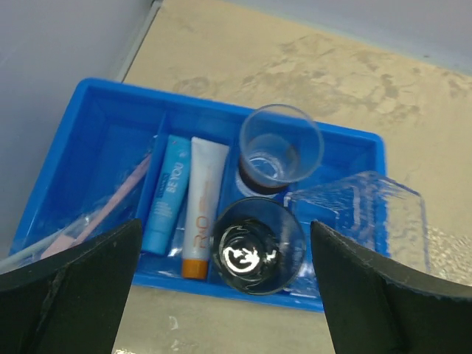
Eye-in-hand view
The left-right offset of the cup located at <258, 237> with respect to the end effector is 3 centimeters to the right.
The separation between the fingertips and the blue bin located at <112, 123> measures 29 centimeters.
The along-axis distance from the fingertips to the cup located at <258, 237> works out to 7 centimeters.
